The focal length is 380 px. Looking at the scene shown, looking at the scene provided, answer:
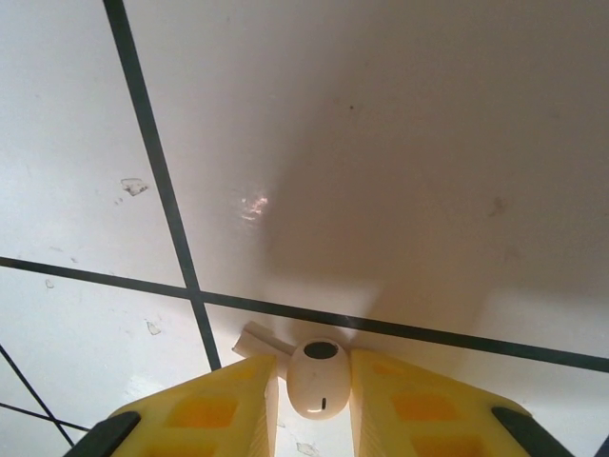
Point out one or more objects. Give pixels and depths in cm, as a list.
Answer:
- pale beige earbud [321, 378]: 8.5 cm

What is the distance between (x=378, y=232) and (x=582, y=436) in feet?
0.23

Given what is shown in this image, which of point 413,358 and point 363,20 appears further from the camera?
point 413,358

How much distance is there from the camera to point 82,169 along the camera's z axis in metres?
0.08

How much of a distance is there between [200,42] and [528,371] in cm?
9.0

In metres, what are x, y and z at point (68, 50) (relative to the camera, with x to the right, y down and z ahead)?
(-0.043, -0.033, 0.068)

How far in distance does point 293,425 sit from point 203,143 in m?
0.09

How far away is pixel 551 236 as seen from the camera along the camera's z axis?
6.2 centimetres

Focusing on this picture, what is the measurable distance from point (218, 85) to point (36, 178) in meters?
0.06

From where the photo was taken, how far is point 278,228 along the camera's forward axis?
7.7 cm

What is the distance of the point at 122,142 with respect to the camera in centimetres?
7.6

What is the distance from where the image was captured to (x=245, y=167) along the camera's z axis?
0.232 ft

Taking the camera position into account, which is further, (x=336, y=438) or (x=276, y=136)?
(x=336, y=438)

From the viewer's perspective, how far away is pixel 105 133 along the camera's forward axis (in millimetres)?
76

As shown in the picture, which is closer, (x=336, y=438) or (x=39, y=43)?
(x=39, y=43)

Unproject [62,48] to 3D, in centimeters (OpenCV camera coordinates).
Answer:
(-4.4, -3.4, 6.8)

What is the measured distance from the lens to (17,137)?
0.08m

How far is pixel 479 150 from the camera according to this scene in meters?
0.06
